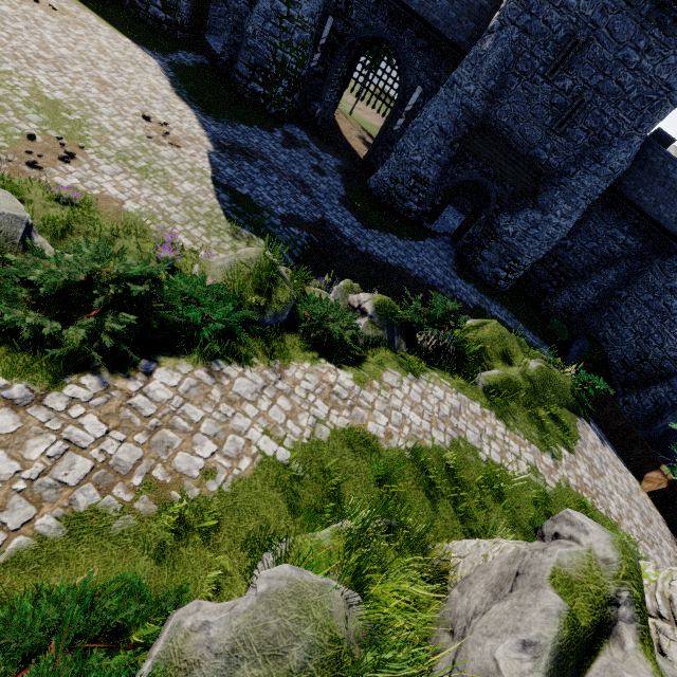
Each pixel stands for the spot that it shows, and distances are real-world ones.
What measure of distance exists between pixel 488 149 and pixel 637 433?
16647mm

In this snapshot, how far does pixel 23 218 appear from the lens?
5473mm

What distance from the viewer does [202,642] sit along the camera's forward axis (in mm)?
3141

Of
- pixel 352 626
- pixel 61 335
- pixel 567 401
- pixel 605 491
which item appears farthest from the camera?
pixel 567 401

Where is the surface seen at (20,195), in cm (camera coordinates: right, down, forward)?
(-836, -377, 890)

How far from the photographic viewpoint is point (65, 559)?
3.68 metres

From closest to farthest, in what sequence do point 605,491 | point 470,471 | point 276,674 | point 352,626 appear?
point 276,674 → point 352,626 → point 470,471 → point 605,491

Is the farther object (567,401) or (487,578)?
(567,401)

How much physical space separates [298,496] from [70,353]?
13.6 ft

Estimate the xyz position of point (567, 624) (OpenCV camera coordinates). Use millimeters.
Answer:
(1929, 2410, 2852)

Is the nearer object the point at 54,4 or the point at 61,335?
the point at 61,335

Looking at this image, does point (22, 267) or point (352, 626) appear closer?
point (352, 626)

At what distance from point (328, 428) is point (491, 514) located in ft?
14.1

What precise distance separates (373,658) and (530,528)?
22.0 feet

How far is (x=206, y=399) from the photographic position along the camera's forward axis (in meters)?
5.79

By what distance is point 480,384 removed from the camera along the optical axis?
1075 centimetres

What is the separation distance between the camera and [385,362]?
926 cm

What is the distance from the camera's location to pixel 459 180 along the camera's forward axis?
2144cm

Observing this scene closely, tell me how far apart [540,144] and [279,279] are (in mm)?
19238

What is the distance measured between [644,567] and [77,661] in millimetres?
6055

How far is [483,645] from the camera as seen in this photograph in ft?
9.85

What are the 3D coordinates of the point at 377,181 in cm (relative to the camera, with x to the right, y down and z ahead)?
(258, -1050, 2262)

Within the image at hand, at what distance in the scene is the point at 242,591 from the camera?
4.12m
